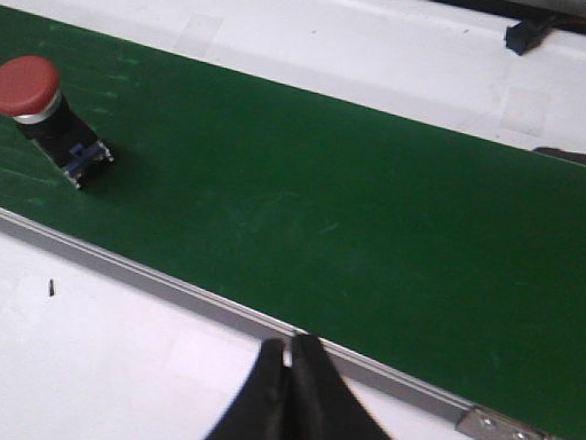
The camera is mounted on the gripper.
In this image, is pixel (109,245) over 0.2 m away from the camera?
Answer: yes
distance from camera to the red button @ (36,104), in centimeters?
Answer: 29.1 cm
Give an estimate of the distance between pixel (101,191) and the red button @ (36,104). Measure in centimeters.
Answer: 7.1 cm
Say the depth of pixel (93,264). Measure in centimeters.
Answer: 40.5 cm
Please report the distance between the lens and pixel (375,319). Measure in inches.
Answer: 11.6 in
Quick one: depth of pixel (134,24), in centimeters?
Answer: 50.7 cm
